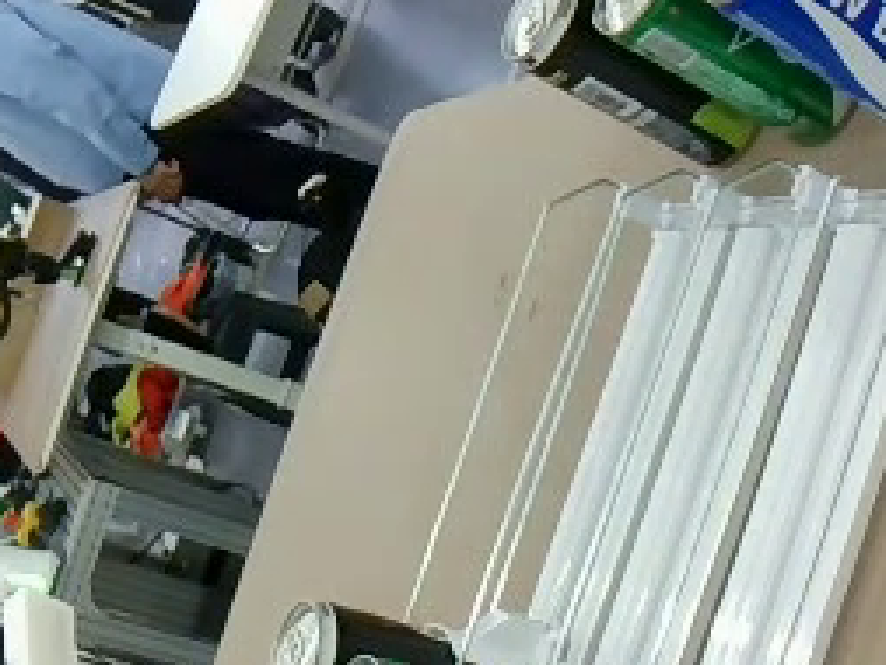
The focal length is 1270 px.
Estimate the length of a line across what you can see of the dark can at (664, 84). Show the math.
Real span ≈ 14.4 cm
Endpoints: (513, 3), (754, 133)
Span in pixels = √((754 - 513)² + (133 - 3)²) = 274 px
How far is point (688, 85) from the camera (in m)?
0.624
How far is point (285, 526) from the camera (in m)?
1.078
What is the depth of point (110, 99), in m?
2.510
